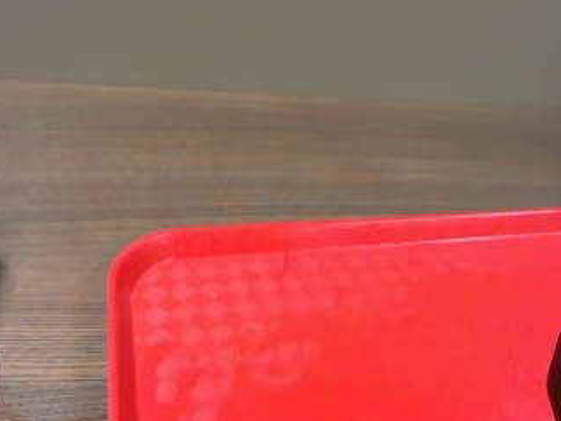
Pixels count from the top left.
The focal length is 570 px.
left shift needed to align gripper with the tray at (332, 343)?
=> Nope
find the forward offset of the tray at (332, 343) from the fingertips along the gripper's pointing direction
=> 0.171 meters
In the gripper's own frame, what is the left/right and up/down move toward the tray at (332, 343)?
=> Right 0.036 meters, down 0.163 meters
